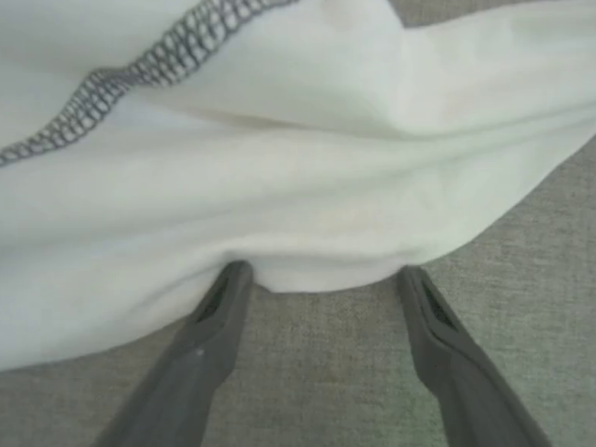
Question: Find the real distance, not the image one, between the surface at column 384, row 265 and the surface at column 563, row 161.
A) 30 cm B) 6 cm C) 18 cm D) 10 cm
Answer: B)

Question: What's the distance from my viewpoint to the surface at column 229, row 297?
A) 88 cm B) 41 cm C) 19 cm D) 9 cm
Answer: D)

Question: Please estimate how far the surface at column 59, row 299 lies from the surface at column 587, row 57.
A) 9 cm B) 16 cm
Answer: B)

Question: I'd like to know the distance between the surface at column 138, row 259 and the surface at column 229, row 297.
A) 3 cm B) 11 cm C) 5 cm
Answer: A)

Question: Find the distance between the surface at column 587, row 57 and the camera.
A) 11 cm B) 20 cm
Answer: A)

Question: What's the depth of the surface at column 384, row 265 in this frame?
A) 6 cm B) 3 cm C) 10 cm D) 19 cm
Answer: C)

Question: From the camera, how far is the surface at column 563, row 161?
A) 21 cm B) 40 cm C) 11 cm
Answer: C)

